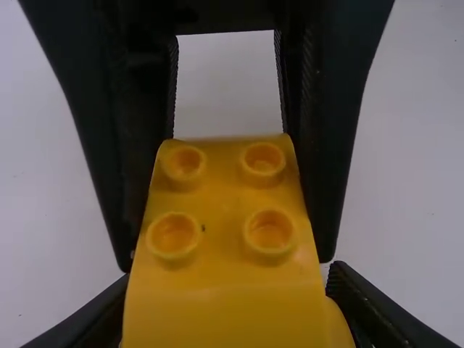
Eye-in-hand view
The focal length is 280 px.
Measure how far the toy car at 225,312 is from the gripper's fingertips. [mm] Reply in plain English.
Answer: Measured at the fingertips, my distance to the toy car at 225,312 is 50mm.
